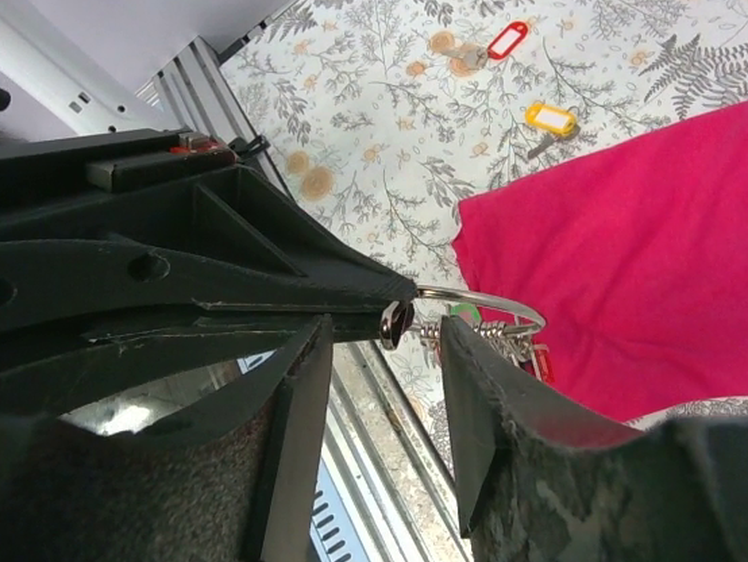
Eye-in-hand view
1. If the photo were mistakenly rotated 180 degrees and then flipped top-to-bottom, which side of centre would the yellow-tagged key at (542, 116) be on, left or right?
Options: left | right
left
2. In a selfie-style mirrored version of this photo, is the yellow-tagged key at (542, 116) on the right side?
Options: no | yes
no
